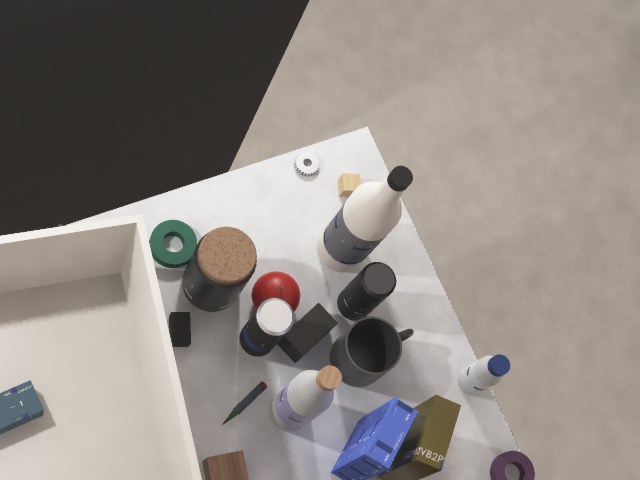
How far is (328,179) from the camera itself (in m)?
1.823

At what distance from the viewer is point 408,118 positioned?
2989mm

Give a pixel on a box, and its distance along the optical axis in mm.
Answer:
(425, 441), 1539 mm

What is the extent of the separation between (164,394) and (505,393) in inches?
57.93

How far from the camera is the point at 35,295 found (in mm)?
1646

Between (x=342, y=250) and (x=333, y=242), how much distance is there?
18 mm

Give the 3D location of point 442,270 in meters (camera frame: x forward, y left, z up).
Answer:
(2.874, -0.302, -0.075)

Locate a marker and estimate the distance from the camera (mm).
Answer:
(247, 401), 1664 mm

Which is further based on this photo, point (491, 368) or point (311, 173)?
point (311, 173)

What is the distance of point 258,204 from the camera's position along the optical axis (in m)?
1.780

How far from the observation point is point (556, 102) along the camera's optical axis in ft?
10.234

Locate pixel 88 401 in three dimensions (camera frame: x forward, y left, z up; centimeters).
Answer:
(161.7, 32.1, -22.4)

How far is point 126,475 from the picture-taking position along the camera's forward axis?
1597 millimetres

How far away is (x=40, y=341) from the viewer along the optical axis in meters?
1.627

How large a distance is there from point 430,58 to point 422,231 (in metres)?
0.488

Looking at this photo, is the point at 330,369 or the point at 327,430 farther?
the point at 327,430

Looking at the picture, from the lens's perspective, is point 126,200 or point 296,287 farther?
point 126,200

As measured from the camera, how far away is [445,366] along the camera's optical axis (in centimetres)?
177.1

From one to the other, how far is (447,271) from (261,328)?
135.6cm
